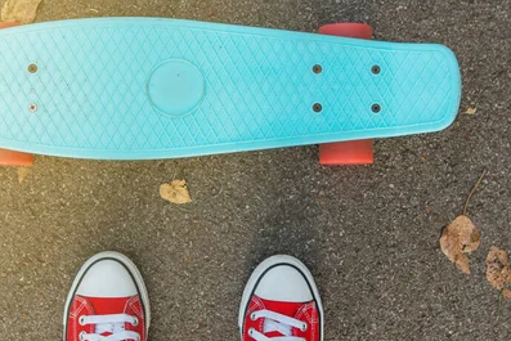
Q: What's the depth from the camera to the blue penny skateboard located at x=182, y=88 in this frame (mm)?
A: I'd say 684 millimeters.
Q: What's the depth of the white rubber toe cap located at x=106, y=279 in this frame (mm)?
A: I'd say 773 millimeters.
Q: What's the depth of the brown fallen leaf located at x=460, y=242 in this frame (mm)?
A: I'd say 776 millimeters.
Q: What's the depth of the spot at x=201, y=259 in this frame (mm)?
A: I'd say 780 millimeters.
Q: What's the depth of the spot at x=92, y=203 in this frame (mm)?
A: I'd say 776 millimeters.
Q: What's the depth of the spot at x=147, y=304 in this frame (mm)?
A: I'd say 784 millimeters.
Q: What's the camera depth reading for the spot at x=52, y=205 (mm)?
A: The camera is 776 millimeters from the spot at x=52, y=205.
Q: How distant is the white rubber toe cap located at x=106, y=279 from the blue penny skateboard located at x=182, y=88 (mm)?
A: They're about 242 millimeters apart.
